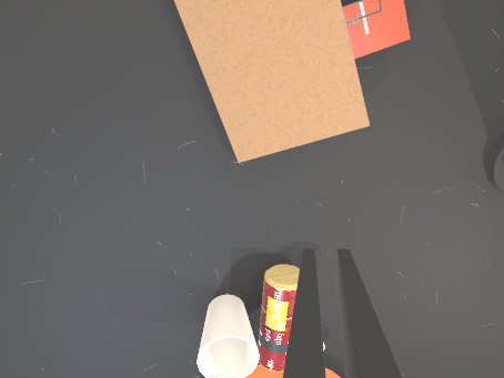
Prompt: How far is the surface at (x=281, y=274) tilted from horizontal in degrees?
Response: 90

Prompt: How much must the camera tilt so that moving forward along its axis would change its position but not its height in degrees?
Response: 67

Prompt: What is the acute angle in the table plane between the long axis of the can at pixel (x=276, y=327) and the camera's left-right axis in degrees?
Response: 86

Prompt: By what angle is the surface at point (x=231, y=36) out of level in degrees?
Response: 13

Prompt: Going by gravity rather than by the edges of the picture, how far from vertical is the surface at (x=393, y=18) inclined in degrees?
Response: 90

